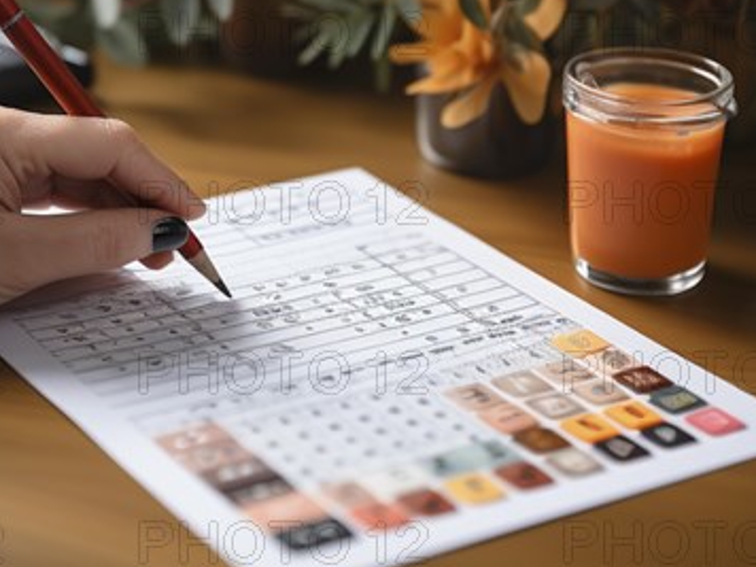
**Question:** Estimate the camera's range to the glass tumbler. No need to be exact. Don't use digits.
**Answer:** eight hundred twenty-two millimetres

**Question:** Compare the depth of the orange flower at (476, 52) and the white paper document; which is closer to the camera?
**Answer:** the white paper document

**Question:** How far into the scene is the red pen, counting from the camera? No need to be exact. Don't use digits.
**Answer:** eight hundred fifty-one millimetres

**Question:** Say how far the orange flower at (476, 52) is from the glass tumbler at (644, 166). No need to be exact. Don't use digits.
**Answer:** ninety-two millimetres

**Question:** So how far away from us is the spot at pixel (510, 311) in this picture? No need to be exact. Don't use digits.
**Answer:** eight hundred fourteen millimetres

**Question:** Figure out whether the spot at pixel (555, 238) or the spot at pixel (241, 64) is nearer the camera.
**Answer:** the spot at pixel (555, 238)

**Question:** The spot at pixel (582, 209) — depth? No need to be exact. Don't use digits.
**Answer:** eight hundred thirty-eight millimetres

**Question:** What's the 3D distance the red pen at (39, 56) to the white paper document at (368, 387)? No need to be exact. Don't use digits.
**Answer:** one hundred seventy-six millimetres

